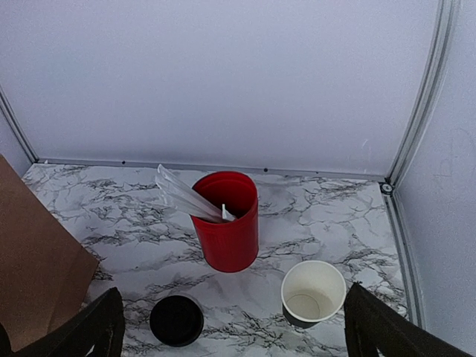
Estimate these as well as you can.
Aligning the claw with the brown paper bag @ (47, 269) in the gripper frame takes 296 millimetres left and 186 millimetres down.
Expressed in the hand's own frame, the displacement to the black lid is 89 millimetres left, 274 millimetres down and 161 millimetres forward.
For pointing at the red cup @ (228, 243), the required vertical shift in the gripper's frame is down.
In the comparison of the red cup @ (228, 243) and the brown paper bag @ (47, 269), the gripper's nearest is the red cup.
